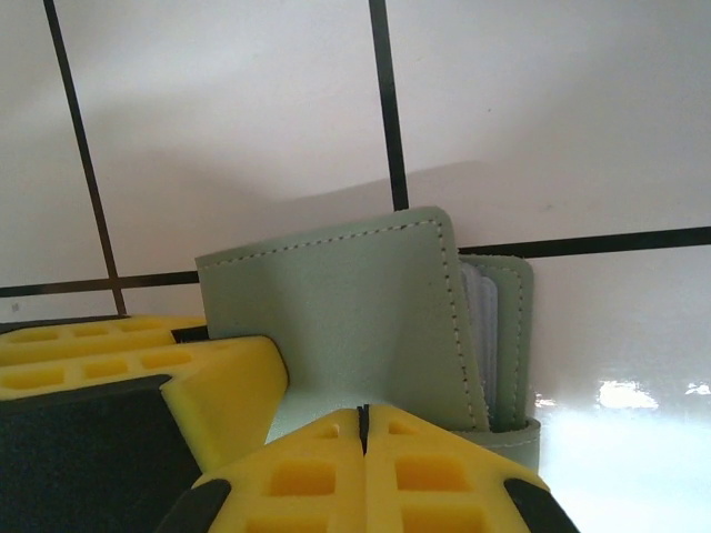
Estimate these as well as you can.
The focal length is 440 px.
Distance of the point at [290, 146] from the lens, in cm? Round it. 12 cm
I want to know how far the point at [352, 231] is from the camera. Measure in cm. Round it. 10 cm
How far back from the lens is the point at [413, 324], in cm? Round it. 10 cm
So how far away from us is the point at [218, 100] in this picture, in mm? 121 mm
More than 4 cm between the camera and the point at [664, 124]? yes
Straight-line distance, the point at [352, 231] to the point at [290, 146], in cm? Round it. 3 cm
